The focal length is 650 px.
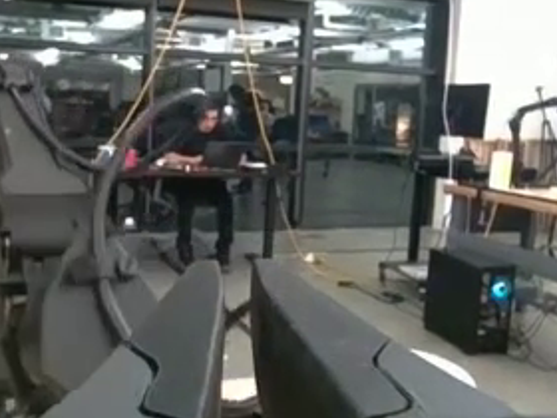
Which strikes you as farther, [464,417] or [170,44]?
[170,44]

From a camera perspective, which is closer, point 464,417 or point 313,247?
point 464,417

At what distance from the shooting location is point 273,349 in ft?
0.297

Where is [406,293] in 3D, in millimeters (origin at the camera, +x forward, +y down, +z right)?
(4320, 536, 800)

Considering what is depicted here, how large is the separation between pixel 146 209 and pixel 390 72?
2.468 meters

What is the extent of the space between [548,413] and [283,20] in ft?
11.589

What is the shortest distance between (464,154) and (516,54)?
75.79 inches

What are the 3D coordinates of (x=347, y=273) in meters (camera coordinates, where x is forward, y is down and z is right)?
(4.664, 0.447, 0.459)

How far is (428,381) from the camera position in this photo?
69mm

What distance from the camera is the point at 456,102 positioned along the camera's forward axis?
3996 mm

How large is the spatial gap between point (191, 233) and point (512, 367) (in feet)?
7.721

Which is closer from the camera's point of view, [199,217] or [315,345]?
[315,345]

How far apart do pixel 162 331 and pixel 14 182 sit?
0.345 meters

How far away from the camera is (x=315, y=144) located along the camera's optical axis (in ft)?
18.213

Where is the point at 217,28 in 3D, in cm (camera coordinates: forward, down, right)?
(509.4, -144.1, -49.4)

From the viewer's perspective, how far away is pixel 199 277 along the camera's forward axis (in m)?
0.095

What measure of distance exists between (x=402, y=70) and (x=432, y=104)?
391 millimetres

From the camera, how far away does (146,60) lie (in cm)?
496.3

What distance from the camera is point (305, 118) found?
17.987ft

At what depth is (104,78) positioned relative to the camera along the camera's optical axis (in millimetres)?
4841

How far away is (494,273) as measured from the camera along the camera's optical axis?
3408 millimetres
